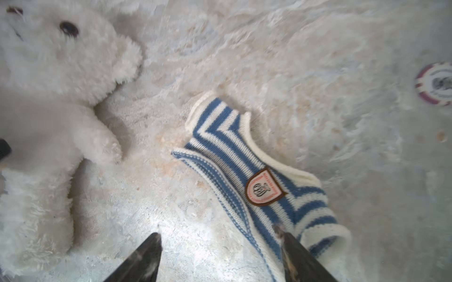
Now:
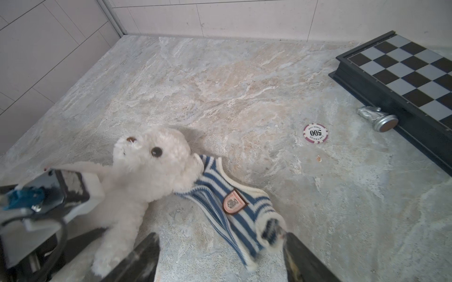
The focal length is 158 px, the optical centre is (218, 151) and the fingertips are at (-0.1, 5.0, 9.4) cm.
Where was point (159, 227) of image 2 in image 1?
[164, 222]
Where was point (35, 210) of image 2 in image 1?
out of view
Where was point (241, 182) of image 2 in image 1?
[282, 161]
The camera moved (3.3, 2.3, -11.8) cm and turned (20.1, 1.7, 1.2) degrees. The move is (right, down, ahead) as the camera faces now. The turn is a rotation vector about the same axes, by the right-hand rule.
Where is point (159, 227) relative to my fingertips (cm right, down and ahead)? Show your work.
In image 1: (164, 222)
Lens distortion: small
Corrected for the turn = (164, 222) rotated by (-20.1, -1.7, -1.2) degrees = (145, 309)
Disparity in y = 309 - 227 = 82 px
Pixels from centre = 309 - 151 = 158 px
Depth = (focal length * move down - pixels from centre * move ahead) / disparity = (158 * 2.3 - 158 * (-11.8)) / 82 = (363.4 - (-1864.4)) / 82 = 2227.8 / 82 = 27.2 cm
Right of the camera: about -9.9 cm
Down from the camera: about 12.1 cm
From the fingertips = (right, down, depth) - fingertips = (-9.9, 12.1, 27.2) - (-0.1, 5.0, 9.4) = (-9.8, 7.1, 17.8) cm
Between the fingers? no
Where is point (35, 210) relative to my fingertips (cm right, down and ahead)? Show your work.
In image 1: out of view, so can't triangulate
Estimated depth: about 13.6 cm
Right of the camera: about -15.8 cm
Down from the camera: about 4.6 cm
From the fingertips = (right, down, depth) - fingertips = (-15.8, 4.6, 13.6) - (-0.1, 5.0, 9.4) = (-15.7, -0.4, 4.2) cm
Between the fingers? no
